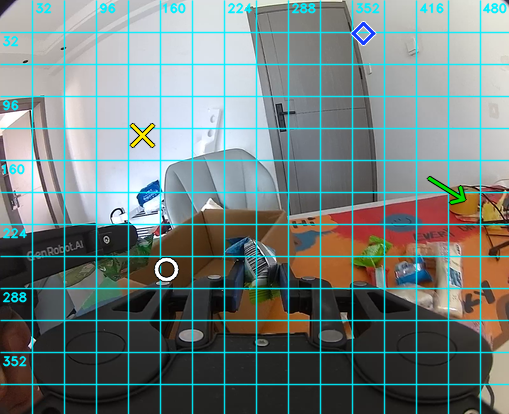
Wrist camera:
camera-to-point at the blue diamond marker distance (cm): 127.9
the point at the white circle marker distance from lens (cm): 30.2
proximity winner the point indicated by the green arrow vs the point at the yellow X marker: point indicated by the green arrow
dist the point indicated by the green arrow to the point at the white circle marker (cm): 57.3
